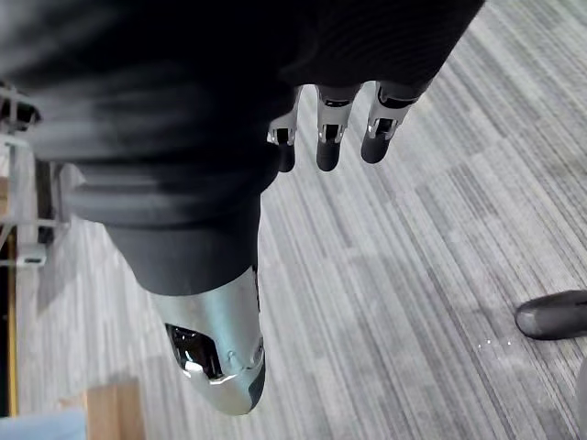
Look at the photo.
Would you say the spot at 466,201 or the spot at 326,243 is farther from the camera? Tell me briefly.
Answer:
The spot at 326,243.
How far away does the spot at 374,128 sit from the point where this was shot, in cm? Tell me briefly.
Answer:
14.9 cm, roughly.
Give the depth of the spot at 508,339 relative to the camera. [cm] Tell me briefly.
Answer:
Roughly 49.5 cm.
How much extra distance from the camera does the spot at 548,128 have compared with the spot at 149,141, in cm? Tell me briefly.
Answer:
46.8 cm, approximately.
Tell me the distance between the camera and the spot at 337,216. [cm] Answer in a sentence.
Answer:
The spot at 337,216 sits about 70.7 cm away.
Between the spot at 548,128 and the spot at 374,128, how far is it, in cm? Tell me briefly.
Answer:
Roughly 59.1 cm.
